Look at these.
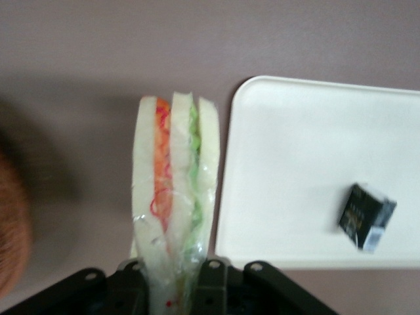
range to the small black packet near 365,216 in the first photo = 32.5 cm.
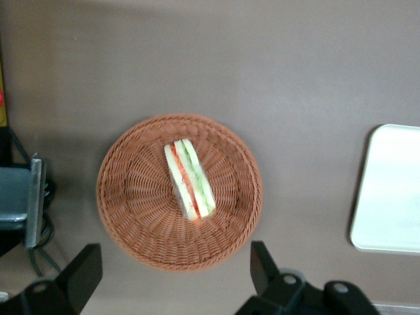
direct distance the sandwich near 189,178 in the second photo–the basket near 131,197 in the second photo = 15.1 cm.
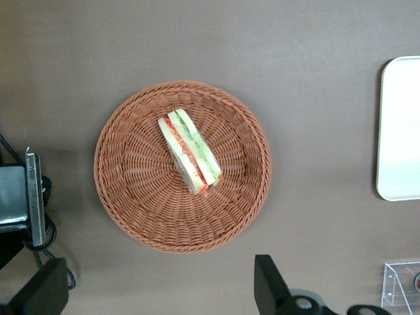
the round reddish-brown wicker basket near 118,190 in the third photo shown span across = 29.1 cm.
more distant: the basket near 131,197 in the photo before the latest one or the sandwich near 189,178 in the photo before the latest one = The basket.
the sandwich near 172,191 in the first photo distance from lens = 13.4 cm.
